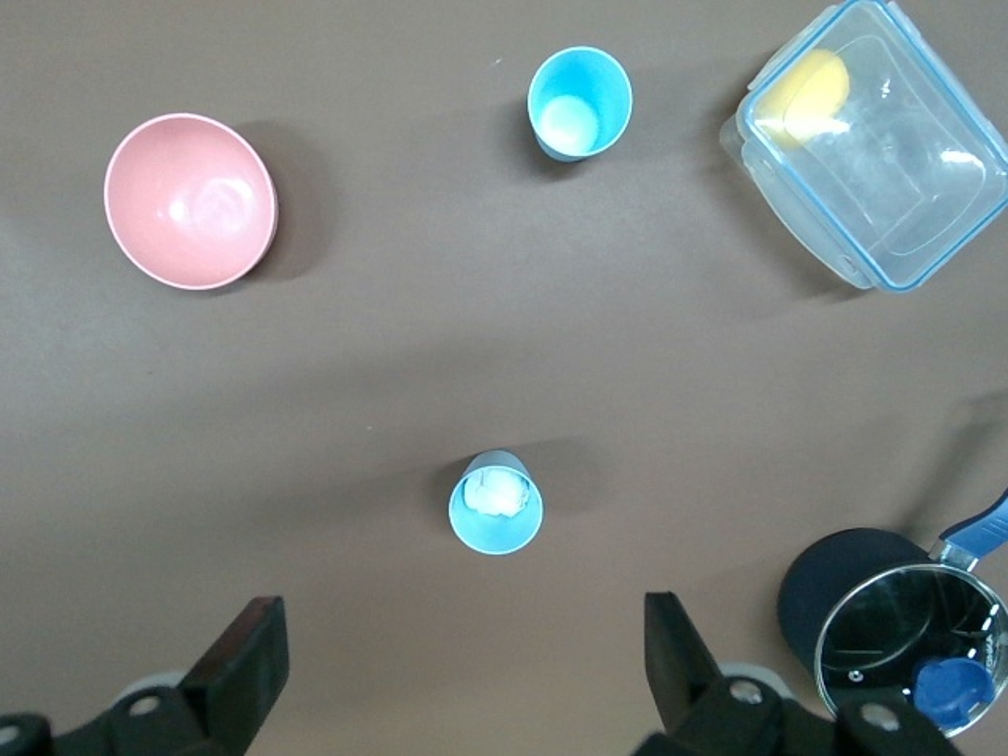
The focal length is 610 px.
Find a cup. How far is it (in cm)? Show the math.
Position in the image: (495, 504)
Edge pixels: (461, 540), (528, 473)
Size in pixels = sqrt((528 - 461)^2 + (540 - 473)^2) = 95 px
True size ≈ 8.2 cm
Distance = focal length * true size / size in pixels = 610 * 8.2 / 95 = 52.7 cm
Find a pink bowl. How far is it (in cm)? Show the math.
Position in the image: (191, 196)
Edge pixels: (132, 259), (248, 144)
Size in pixels = sqrt((248 - 132)^2 + (259 - 144)^2) = 163 px
True size ≈ 13.7 cm
Distance = focal length * true size / size in pixels = 610 * 13.7 / 163 = 51.3 cm
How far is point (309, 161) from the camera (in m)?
0.53
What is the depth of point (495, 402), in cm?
56.3
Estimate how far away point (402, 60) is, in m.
0.51
